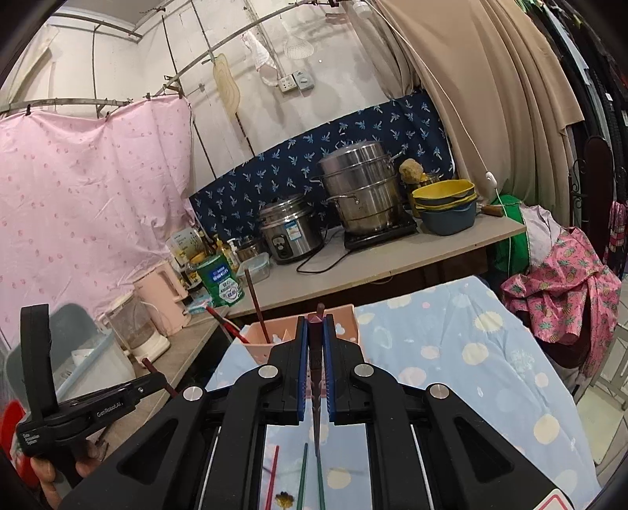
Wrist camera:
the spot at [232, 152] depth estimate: 1.269 meters.
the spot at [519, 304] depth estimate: 0.647 meters.
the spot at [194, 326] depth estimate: 0.767 meters.
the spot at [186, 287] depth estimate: 1.080 meters.
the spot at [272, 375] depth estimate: 0.075 meters.
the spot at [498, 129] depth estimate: 0.765 meters.
